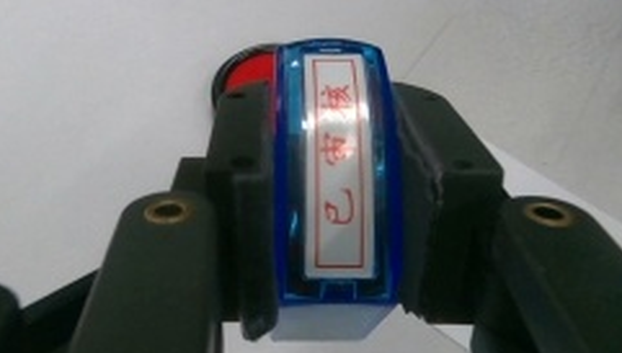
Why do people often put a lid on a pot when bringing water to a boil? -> The lid keeps heat in, so the water boils faster.
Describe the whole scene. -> Two dark gripper fingers hold a shiny blue stamp with a pale label and red Chinese writing. Behind it, a red object with a round black rim is partly hidden. The surface in the background is a plain whitish grey.
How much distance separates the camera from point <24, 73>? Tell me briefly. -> Its depth is about 0.270 m.
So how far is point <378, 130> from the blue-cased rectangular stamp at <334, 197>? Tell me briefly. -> It's about 0.015 m.
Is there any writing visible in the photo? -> Yes, there is.
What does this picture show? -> A black two-fingered gripper is holding a blue stamp with red Chinese characters on its label.
